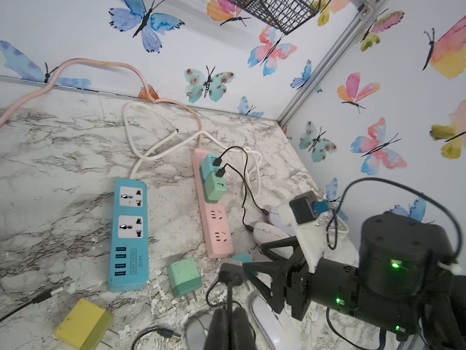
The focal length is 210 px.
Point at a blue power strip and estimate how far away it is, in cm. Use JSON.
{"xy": [129, 265], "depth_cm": 29.3}
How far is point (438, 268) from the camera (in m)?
0.18
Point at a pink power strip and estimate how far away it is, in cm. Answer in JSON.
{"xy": [220, 248], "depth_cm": 38.0}
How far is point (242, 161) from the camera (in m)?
0.58
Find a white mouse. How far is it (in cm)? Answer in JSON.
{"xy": [275, 324], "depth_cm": 36.3}
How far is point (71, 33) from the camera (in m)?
0.39
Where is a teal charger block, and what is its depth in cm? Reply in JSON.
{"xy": [184, 275], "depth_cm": 32.5}
